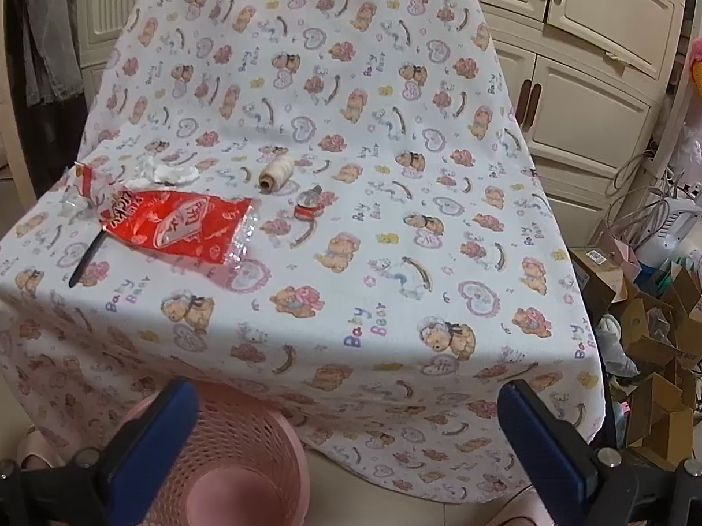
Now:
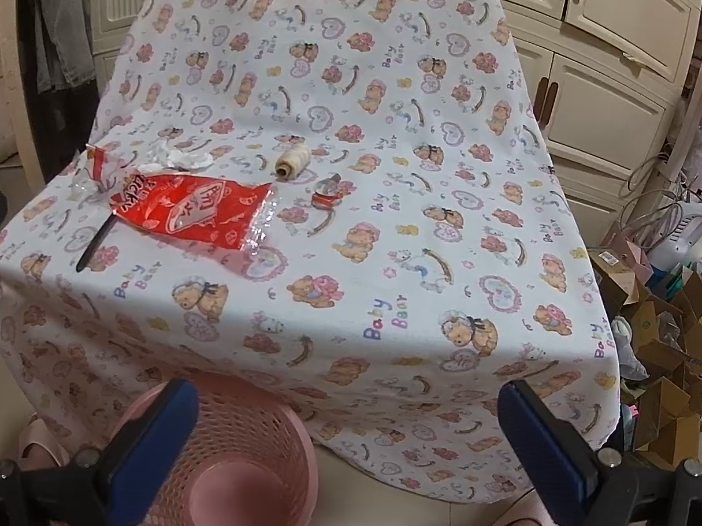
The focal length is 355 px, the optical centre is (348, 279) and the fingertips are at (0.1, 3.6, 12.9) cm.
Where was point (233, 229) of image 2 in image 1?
[216, 243]
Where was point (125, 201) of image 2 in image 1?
[114, 217]
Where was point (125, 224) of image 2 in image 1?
[114, 240]
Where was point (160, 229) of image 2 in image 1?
[148, 244]
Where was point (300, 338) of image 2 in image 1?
[283, 347]
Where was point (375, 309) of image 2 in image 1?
[355, 318]
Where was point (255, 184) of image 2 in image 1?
[237, 199]
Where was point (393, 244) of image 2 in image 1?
[373, 253]
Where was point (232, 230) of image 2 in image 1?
[216, 245]
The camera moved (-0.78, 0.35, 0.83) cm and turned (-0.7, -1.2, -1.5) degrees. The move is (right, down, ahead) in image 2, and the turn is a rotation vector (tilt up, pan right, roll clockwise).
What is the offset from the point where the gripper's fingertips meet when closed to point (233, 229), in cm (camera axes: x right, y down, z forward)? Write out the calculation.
In image 1: (216, 243)
Lens distortion: small
Corrected for the turn = (216, 243) rotated by (0.7, 1.2, 1.5) degrees = (225, 236)
Parallax in x = 225 − 233 = -8 px, too small to triangulate
Depth by eye ≈ 20.5 cm
Right of the camera ≈ -7.0 cm
Down from the camera ≈ -3.0 cm
Offset = (right, down, depth) − fingertips = (-7.0, -3.0, 20.5) − (0.1, 3.6, 12.9) = (-7.1, -6.6, 7.6) cm
Is that point where the fingertips would close? no
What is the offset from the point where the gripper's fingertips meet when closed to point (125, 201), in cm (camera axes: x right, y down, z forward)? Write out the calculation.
In image 1: (114, 217)
Lens distortion: too large to triangulate
Depth by eye ≈ 24.8 cm
Right of the camera ≈ -18.6 cm
Down from the camera ≈ -6.5 cm
Offset = (right, down, depth) − fingertips = (-18.6, -6.5, 24.8) − (0.1, 3.6, 12.9) = (-18.7, -10.1, 11.9) cm
Is that point where the fingertips would close? no
